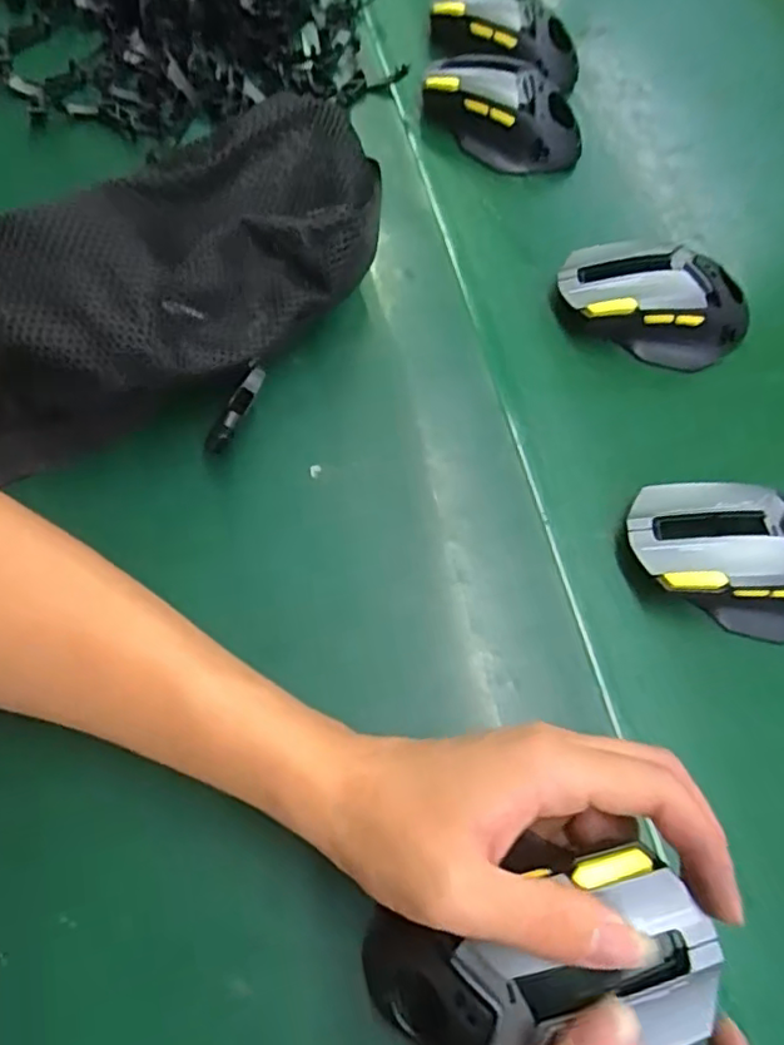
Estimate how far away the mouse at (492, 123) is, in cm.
48.0
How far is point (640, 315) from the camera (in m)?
0.397
